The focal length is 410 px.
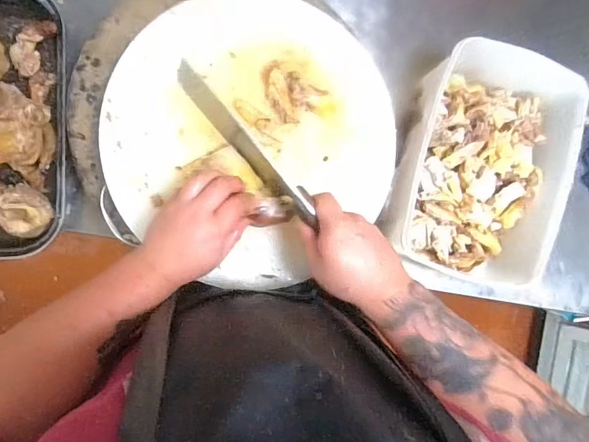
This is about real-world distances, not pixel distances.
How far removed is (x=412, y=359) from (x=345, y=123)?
11.69 inches

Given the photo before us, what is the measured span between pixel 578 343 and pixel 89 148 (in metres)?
1.631

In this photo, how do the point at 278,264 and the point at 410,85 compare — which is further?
the point at 410,85

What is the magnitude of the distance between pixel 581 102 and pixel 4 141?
31.29 inches

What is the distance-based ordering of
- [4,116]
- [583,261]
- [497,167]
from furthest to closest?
[583,261] → [497,167] → [4,116]

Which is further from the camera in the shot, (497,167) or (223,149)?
(497,167)

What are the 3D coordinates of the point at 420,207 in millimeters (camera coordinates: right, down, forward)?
(181, -19, 654)

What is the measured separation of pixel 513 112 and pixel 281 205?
43.3cm

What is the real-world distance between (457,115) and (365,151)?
0.679 ft

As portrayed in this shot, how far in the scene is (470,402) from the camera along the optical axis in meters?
0.382

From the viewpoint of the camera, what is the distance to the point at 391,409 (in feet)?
0.830

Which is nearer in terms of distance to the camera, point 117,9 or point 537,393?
point 537,393

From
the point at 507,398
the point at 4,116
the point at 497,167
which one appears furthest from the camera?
the point at 497,167

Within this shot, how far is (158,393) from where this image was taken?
23.0 centimetres

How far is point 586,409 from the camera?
1487 millimetres

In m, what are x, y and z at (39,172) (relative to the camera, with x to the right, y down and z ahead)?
(-0.357, -0.069, 0.532)

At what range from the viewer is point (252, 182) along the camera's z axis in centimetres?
48.8

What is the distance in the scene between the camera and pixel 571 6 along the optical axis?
92.1 cm

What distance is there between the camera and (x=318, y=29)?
0.539m

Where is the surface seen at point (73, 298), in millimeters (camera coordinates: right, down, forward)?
(-211, 74, 361)

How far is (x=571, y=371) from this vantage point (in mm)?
1533

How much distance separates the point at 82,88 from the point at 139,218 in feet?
0.621

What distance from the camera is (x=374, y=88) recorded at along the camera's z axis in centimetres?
55.7
